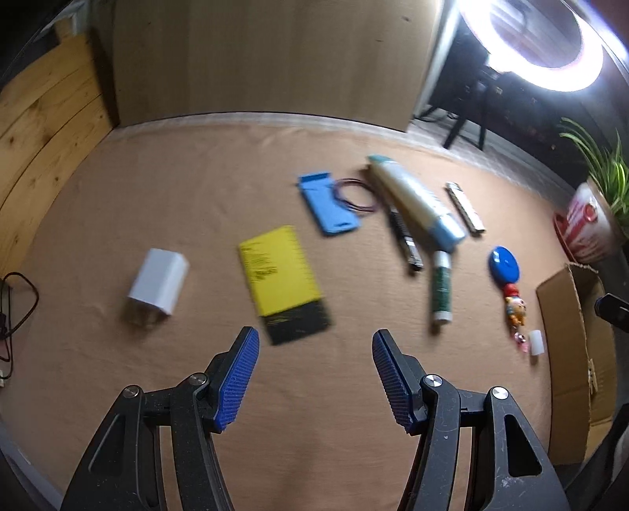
What is the distance between the camera and pixel (416, 298)?
Approximately 19.7 centimetres

What is the distance between the camera and pixel (324, 325)?
Approximately 17.6 centimetres

What is the distance between the camera and pixel (399, 192)?
Approximately 23.3 centimetres

What is the distance between the camera and pixel (345, 67)?
Approximately 27.0 centimetres

What is the distance between the camera and pixel (138, 375)?
Approximately 13.6 centimetres

What is the distance between the camera and pixel (247, 451)?
Approximately 12.5 centimetres

Camera-to-pixel (475, 121) range?
Approximately 41.6 centimetres

